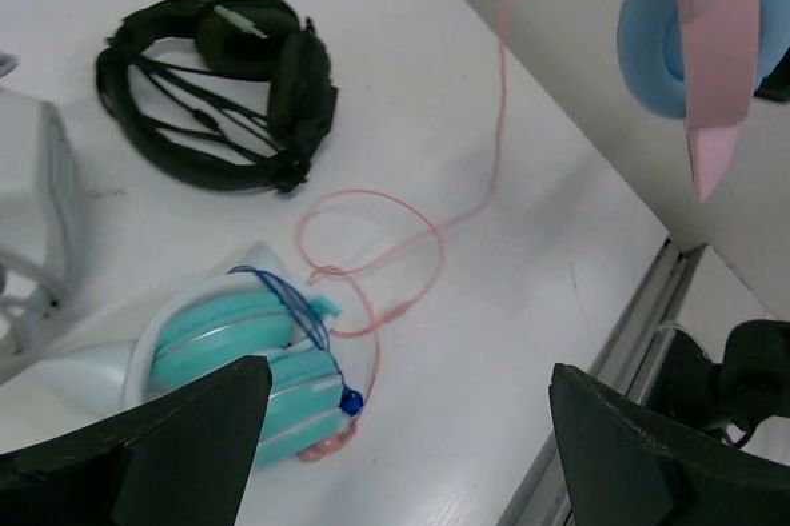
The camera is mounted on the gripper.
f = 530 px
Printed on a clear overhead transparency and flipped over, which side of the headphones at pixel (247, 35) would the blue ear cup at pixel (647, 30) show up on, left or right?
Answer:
left
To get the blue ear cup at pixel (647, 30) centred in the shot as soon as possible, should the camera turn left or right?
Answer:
right
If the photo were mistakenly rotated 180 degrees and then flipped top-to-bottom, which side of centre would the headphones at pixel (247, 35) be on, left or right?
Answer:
right
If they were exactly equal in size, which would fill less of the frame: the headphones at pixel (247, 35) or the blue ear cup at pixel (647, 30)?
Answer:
the headphones
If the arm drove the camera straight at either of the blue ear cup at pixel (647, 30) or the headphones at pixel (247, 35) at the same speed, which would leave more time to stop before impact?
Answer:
the headphones
